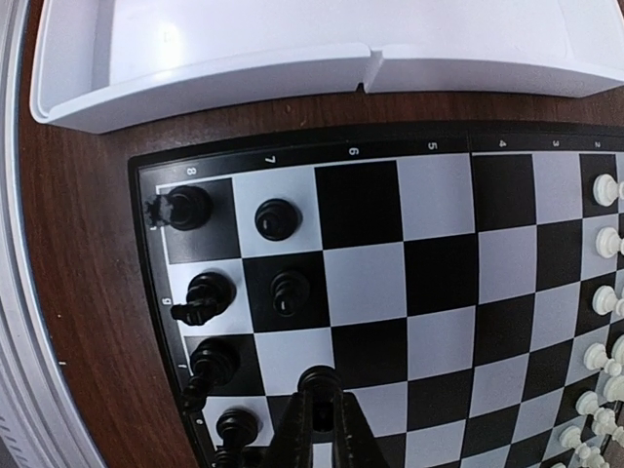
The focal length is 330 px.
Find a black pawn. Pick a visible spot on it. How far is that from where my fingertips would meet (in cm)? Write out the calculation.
Where the fingertips would meet: at (322, 408), depth: about 9.2 cm
Black pawn: at (276, 214), depth: about 12.0 cm
Ahead = object depth - fingertip depth = 12.0 - 9.2 = 2.8 cm
Right of the fingertips: about -1.6 cm
Down from the fingertips: about -6.1 cm
Total distance = sqrt(ahead^2 + right^2 + down^2) = sqrt(2.8^2 + (-1.6)^2 + (-6.1)^2) = 6.9 cm
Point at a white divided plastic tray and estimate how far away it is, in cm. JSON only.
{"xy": [120, 63], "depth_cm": 12.8}
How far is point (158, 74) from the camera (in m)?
0.09
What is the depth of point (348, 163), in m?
0.12
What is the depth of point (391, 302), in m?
0.13
